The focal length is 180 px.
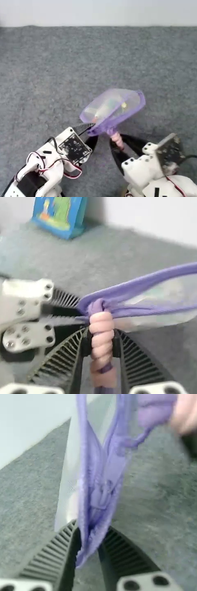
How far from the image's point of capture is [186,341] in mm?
304

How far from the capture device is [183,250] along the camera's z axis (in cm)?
49.1

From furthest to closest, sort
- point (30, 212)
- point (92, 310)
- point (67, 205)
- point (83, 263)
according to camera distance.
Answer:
point (30, 212)
point (67, 205)
point (83, 263)
point (92, 310)

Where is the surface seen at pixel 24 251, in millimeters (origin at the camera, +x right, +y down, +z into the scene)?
(-215, -129, 568)

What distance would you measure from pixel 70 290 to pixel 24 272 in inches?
5.86

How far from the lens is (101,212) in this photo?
643 millimetres

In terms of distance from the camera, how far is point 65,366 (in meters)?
0.092

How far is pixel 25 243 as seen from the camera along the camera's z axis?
60.6cm

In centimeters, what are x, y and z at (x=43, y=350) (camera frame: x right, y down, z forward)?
(-4.5, 4.5, 15.9)

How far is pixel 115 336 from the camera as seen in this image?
0.396 ft

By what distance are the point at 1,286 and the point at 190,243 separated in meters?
0.503

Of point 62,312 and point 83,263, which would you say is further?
point 83,263

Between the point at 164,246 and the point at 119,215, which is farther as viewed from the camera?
the point at 119,215

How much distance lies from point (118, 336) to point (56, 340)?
0.070 m

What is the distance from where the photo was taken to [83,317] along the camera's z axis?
0.194 m

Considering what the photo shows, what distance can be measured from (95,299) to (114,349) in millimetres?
49

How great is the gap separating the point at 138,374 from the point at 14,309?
0.109 m

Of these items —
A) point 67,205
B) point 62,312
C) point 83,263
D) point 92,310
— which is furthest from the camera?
point 67,205

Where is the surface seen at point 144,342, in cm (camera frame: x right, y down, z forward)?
(8.0, 8.2, 31.3)

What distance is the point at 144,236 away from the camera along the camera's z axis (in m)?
0.563

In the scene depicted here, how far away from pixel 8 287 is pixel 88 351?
0.086m

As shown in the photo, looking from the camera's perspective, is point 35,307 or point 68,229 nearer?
point 35,307

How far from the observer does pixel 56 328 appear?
0.171 metres
